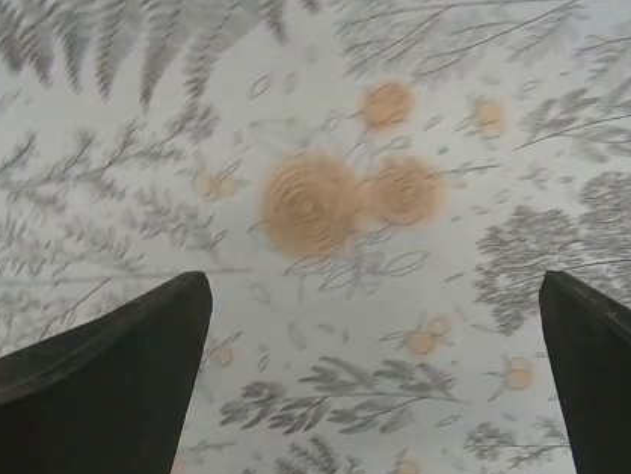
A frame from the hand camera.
What's the straight distance from the surface at column 255, row 233 over to the surface at column 420, row 337? approx. 8.7 centimetres
Depth to the surface at column 420, row 337, please. approx. 26.5 centimetres
Is the surface at column 255, row 233 or is the surface at column 95, row 453 the farther one from the camera? the surface at column 255, row 233
What is the depth value of the surface at column 212, row 385? approx. 27.5 centimetres
